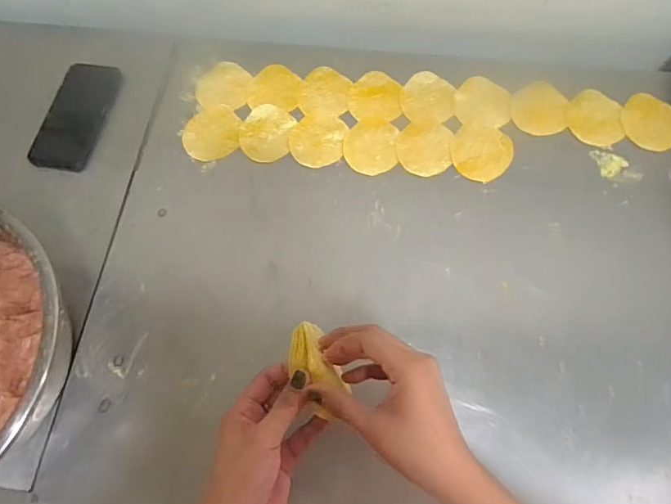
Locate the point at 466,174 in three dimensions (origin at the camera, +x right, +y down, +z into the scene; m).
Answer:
(0.165, -0.100, 0.594)

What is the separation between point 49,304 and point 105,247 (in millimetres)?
148

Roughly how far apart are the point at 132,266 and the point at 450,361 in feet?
1.236

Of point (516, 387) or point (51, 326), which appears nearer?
point (51, 326)

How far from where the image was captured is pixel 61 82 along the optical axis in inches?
24.52

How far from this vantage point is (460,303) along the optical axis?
541 millimetres

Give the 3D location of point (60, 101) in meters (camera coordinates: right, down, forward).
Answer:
(-0.387, -0.211, 0.618)

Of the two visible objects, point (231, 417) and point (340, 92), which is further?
point (340, 92)

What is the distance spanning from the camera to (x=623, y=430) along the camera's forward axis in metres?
0.502

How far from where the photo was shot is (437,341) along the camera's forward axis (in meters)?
0.528

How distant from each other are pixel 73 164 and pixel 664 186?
2.474ft

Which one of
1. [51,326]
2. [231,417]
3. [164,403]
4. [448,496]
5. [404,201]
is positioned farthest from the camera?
[404,201]

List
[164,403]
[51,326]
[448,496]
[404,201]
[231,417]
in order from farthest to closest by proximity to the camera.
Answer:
[404,201]
[164,403]
[51,326]
[231,417]
[448,496]

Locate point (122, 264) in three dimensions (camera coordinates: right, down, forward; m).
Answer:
(-0.254, 0.014, 0.547)

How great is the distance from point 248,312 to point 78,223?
0.246 metres

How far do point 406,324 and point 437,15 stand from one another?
43.3 cm

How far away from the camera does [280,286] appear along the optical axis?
1.788ft

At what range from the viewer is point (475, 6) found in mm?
621

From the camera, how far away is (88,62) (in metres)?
0.630

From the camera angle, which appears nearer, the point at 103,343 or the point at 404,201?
the point at 103,343

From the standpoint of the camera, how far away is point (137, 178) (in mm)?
586

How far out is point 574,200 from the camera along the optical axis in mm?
585

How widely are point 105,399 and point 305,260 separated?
258mm
